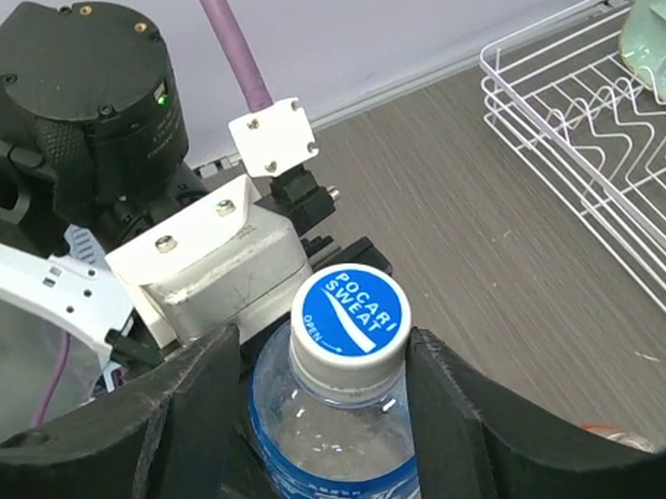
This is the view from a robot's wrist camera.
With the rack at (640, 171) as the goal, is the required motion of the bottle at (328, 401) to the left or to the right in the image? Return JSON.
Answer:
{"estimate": "right"}
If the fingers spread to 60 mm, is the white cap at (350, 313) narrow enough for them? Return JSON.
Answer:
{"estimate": true}
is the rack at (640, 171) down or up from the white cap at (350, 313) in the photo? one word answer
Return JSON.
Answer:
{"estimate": "up"}
